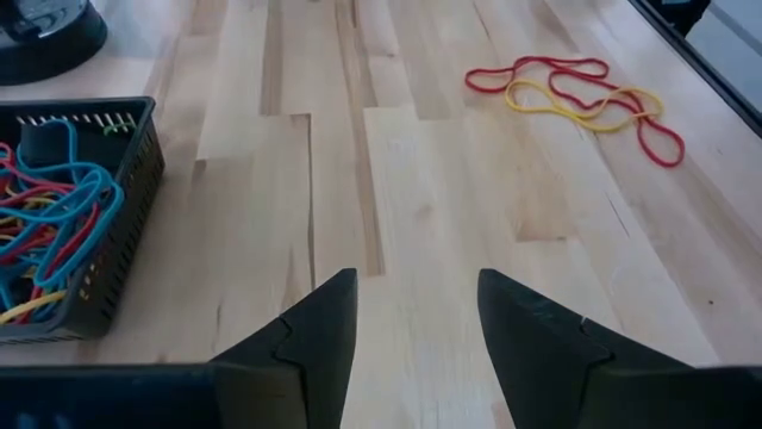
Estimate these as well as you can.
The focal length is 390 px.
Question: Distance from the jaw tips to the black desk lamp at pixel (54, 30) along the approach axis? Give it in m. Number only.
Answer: 0.272

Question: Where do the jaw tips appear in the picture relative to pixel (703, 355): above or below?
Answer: above

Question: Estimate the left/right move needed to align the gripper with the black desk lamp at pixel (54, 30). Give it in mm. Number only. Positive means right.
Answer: -300

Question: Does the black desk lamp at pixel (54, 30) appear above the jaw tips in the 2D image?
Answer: yes

